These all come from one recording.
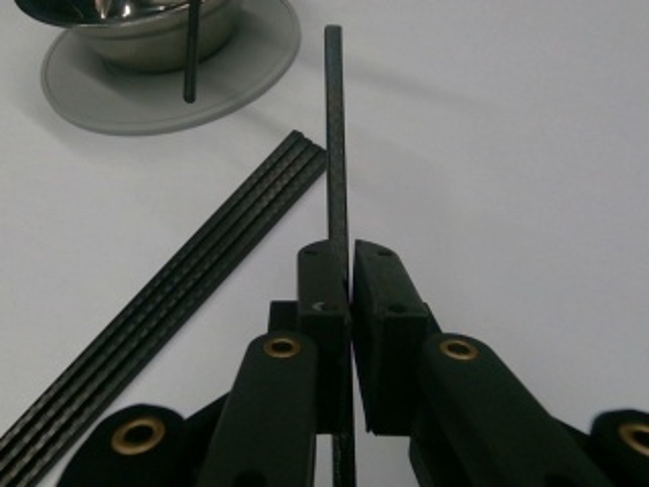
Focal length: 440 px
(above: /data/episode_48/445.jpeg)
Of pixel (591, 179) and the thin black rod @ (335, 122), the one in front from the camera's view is the thin black rod @ (335, 122).
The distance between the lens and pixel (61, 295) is 17.6 cm.
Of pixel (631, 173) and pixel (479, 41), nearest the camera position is pixel (631, 173).
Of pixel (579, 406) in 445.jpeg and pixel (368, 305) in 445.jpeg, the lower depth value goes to pixel (368, 305) in 445.jpeg.
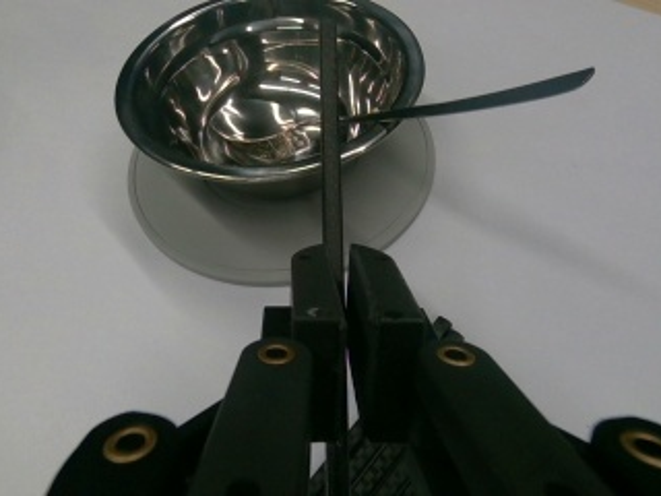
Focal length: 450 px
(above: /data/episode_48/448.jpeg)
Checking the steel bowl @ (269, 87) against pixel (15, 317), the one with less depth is pixel (15, 317).
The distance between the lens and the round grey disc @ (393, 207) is 21.4 cm.
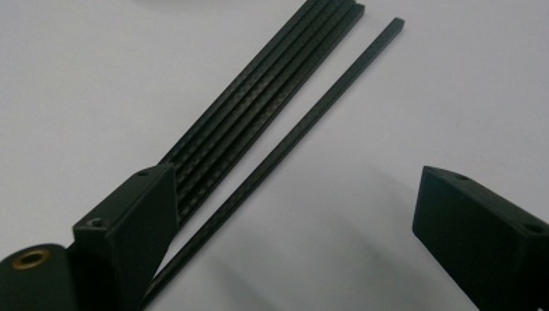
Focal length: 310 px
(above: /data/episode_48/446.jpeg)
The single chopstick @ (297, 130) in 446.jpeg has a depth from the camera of 14.4 cm.
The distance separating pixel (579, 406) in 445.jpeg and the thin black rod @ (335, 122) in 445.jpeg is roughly 11.9 cm.
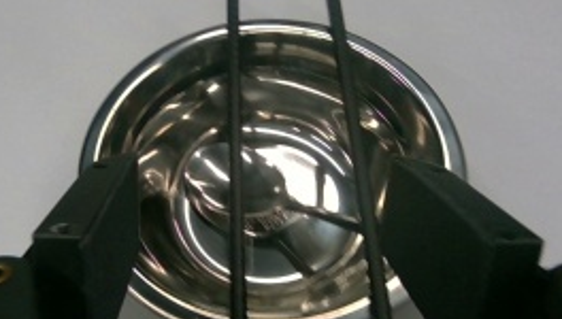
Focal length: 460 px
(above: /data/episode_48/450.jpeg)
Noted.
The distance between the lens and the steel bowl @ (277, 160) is 21.3 cm.
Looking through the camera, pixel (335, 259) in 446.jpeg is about 11.8 cm away.
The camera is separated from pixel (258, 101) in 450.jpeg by 21.5 cm.
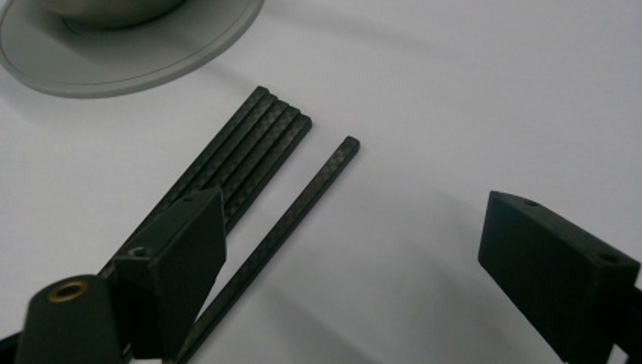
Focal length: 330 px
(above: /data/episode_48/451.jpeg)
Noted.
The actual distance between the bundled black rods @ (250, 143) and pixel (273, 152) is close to 1.1 cm.
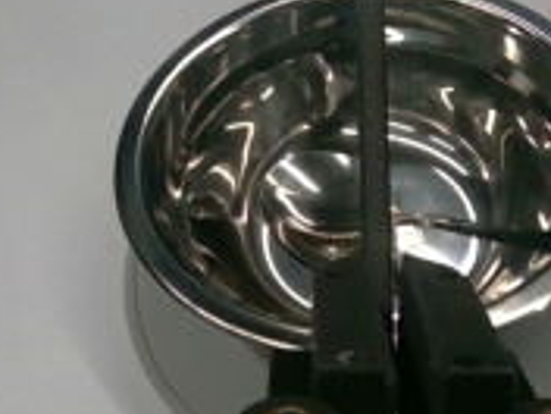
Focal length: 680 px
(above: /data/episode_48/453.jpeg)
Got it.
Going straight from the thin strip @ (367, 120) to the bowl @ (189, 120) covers 10.3 cm.
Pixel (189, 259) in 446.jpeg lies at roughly 11.9 cm from the camera.
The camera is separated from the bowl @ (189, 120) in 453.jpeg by 21.4 cm.
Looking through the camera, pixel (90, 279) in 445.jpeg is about 17.9 cm away.
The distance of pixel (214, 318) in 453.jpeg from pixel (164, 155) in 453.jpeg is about 6.4 cm.
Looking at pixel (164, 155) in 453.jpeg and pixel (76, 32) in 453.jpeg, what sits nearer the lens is pixel (164, 155) in 453.jpeg.
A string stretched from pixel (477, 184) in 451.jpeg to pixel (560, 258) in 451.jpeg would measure 6.7 cm.
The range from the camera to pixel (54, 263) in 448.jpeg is 20.3 cm.
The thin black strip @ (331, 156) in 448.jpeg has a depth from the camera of 12.0 cm.
